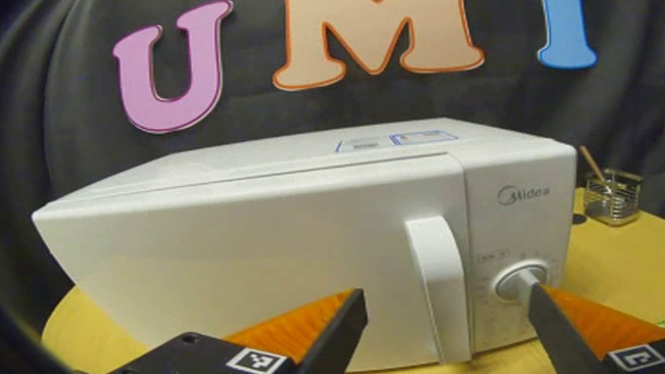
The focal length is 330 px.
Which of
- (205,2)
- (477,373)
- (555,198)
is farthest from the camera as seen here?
(205,2)

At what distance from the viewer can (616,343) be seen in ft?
0.199

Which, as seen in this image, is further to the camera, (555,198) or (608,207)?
(608,207)

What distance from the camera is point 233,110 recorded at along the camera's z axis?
0.534 m

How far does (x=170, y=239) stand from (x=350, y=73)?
41.5 cm

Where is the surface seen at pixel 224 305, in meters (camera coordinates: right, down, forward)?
(-0.085, 0.094, 0.217)

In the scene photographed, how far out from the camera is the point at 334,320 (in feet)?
0.393

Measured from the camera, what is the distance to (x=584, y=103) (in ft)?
1.406

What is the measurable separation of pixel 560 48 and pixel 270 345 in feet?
2.066

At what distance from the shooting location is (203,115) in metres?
0.540

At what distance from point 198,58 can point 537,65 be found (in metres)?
0.610

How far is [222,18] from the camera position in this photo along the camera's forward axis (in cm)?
48.8

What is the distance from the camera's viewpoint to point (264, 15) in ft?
1.583

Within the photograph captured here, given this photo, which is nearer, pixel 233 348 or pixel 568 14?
pixel 233 348

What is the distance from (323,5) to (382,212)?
0.463 m

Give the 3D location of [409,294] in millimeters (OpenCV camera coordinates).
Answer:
(46, 81, 199)

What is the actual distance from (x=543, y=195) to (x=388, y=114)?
0.387 meters

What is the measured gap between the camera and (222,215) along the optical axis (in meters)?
0.189

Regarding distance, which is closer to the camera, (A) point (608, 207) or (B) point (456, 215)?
(B) point (456, 215)

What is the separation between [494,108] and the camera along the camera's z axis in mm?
504

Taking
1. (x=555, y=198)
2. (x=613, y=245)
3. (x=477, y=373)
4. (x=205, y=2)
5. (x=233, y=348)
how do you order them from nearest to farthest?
1. (x=233, y=348)
2. (x=555, y=198)
3. (x=477, y=373)
4. (x=613, y=245)
5. (x=205, y=2)

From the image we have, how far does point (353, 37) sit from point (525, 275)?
1.552 ft

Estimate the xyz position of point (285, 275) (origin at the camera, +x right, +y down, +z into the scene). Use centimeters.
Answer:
(-3.3, 6.2, 20.0)
